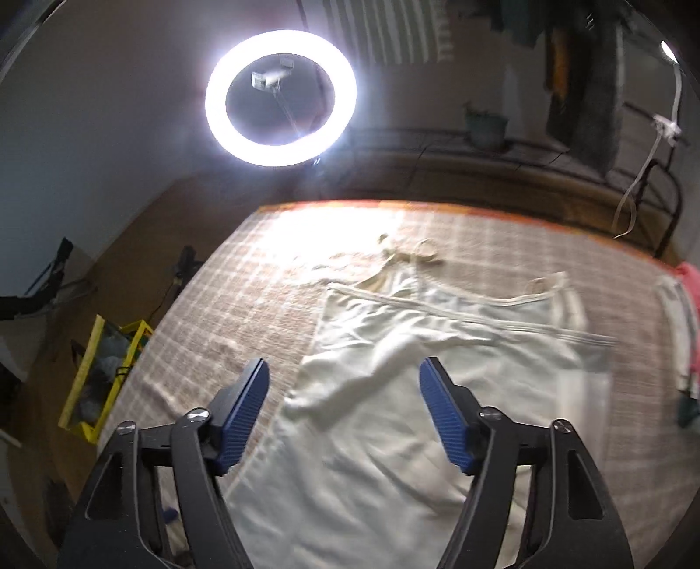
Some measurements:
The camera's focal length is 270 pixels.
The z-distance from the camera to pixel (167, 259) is 113.5 centimeters.
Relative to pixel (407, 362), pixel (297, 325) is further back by 7.4 centimeters.
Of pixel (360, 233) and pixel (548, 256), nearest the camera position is pixel (548, 256).
